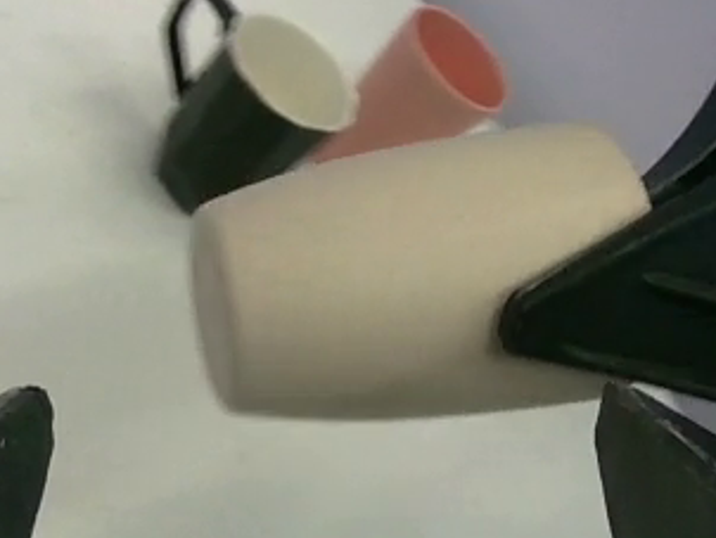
Question: how far between the black mug at (228,112) and pixel (176,126)
Answer: 1.9 inches

Question: In this photo, does the black mug at (228,112) lie less than 36 inches from the point the shot was taken from? Return a boolean.
Answer: true

Question: how much farther is pixel (176,126) compared to pixel (29,309)
Answer: 2.9 inches

Question: Pixel (235,34) is how far from pixel (39,226)?
Answer: 5.7 inches

